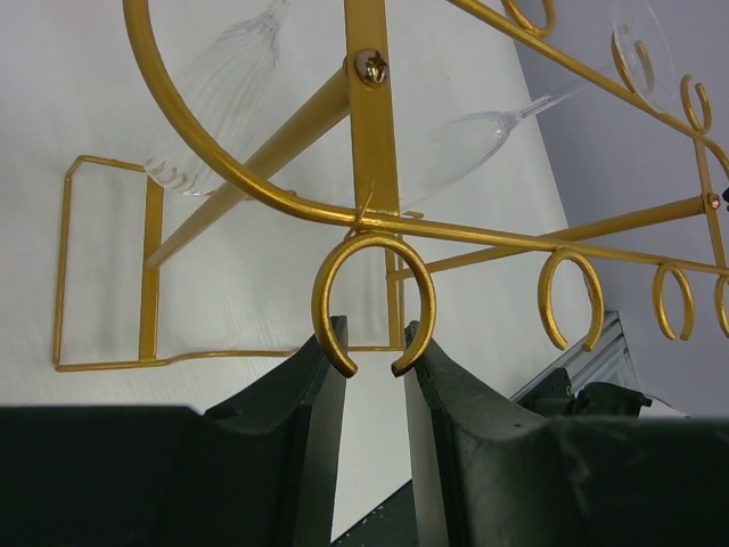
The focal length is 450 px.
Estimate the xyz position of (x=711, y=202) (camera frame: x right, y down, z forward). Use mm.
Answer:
(182, -38, 235)

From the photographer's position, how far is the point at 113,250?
0.36 metres

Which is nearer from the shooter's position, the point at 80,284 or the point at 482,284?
the point at 80,284

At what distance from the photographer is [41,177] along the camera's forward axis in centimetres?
33.9

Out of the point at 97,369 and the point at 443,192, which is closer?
the point at 97,369

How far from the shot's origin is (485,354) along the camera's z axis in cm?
60.7

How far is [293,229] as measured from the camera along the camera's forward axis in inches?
18.10

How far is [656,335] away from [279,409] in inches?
34.82

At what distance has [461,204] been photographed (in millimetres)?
615

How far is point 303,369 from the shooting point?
99mm

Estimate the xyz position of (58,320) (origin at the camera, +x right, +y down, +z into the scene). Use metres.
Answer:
(-0.235, 0.035, 0.332)

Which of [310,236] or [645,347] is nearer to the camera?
[310,236]

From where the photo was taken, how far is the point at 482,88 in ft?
2.21

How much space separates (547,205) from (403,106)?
0.32 metres

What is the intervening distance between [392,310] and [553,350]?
0.33 m

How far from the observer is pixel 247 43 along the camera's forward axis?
0.45 metres

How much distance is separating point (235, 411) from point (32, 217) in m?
0.35
